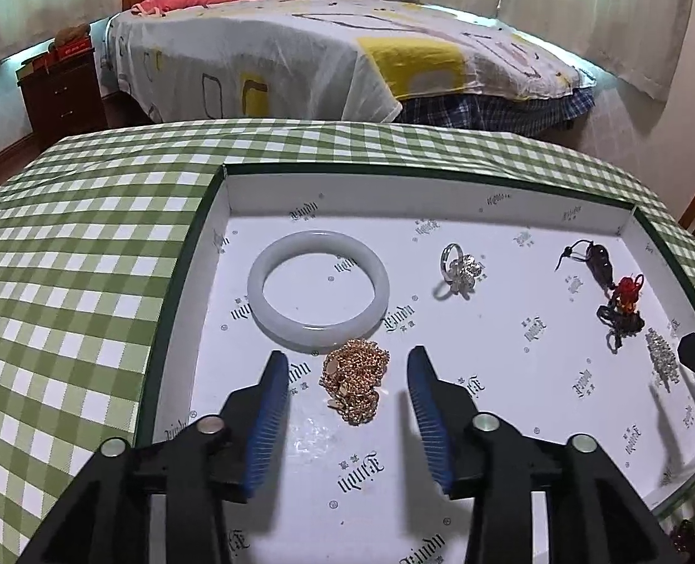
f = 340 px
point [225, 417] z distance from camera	0.083 m
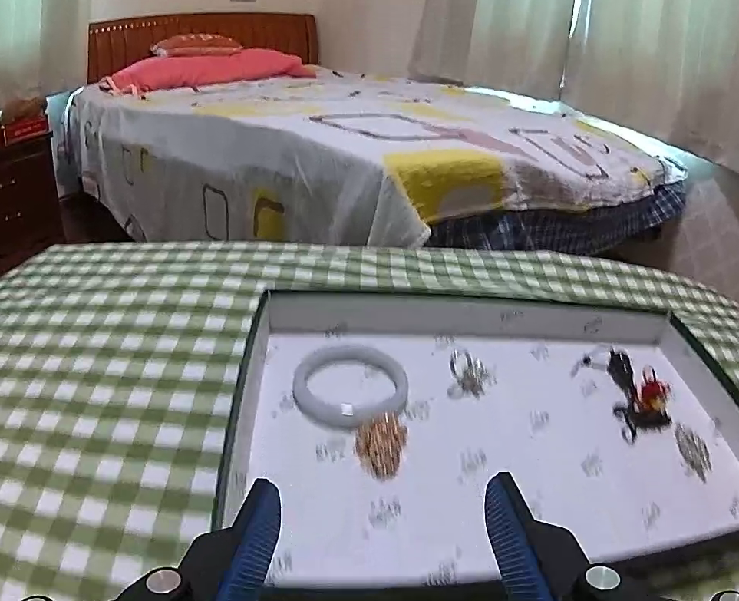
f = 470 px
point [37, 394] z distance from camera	0.254 m
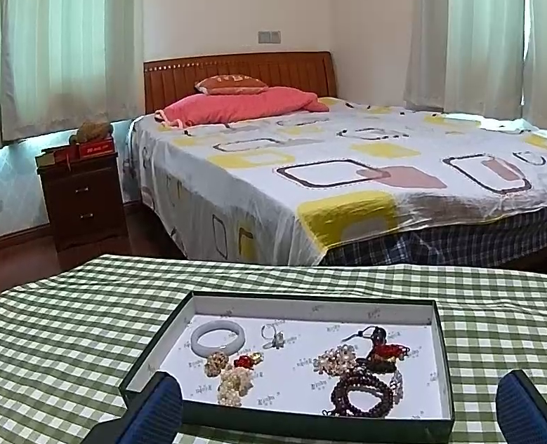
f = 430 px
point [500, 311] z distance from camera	0.518 m
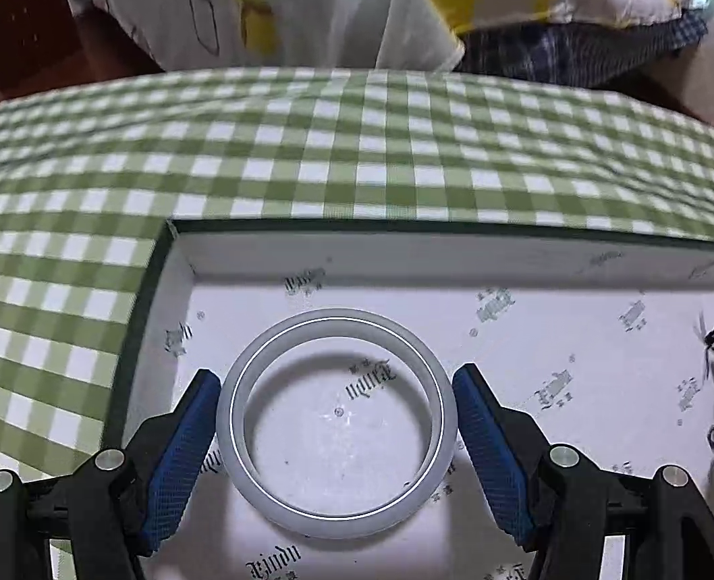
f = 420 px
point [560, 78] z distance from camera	0.437 m
